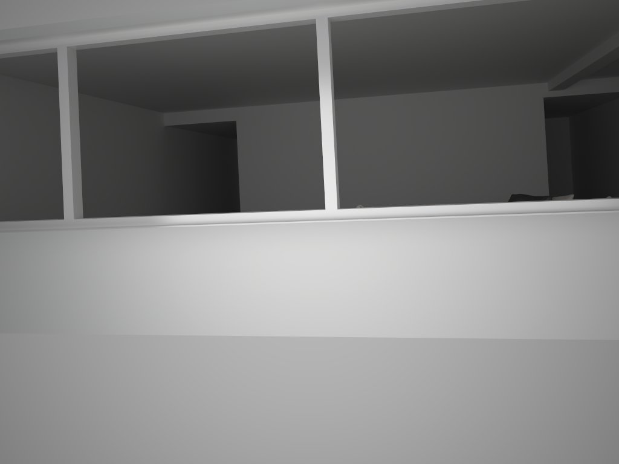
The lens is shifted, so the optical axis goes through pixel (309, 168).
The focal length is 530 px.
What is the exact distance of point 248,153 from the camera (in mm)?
9567

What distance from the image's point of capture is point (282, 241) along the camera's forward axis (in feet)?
12.8

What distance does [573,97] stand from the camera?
8.77 meters

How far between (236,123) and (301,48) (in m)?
4.79

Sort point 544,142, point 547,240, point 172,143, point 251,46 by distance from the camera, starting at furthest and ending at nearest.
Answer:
point 172,143, point 544,142, point 251,46, point 547,240

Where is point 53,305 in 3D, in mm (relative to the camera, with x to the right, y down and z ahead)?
(-2055, 1102, 4272)

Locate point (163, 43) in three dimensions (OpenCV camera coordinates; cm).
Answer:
(-139, -119, 509)

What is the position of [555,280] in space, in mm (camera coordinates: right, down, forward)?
(1625, 744, 3519)

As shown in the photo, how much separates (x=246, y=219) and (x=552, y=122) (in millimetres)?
10651

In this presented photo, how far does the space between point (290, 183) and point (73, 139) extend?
223 inches

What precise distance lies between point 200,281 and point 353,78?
4.19m

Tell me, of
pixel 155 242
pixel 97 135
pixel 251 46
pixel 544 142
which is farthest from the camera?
pixel 544 142

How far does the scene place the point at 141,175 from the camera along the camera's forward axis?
29.4 ft

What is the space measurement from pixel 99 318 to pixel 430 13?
3.69 m

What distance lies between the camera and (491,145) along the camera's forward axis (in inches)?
344

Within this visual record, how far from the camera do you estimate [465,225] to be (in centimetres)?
364

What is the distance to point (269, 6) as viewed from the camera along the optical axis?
393 centimetres

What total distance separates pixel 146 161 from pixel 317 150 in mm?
2951

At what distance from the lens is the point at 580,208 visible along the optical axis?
3201 millimetres

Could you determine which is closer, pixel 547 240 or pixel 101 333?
pixel 547 240

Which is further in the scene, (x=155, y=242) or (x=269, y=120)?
(x=269, y=120)

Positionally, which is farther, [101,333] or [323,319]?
[101,333]

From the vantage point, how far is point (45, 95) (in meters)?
6.76
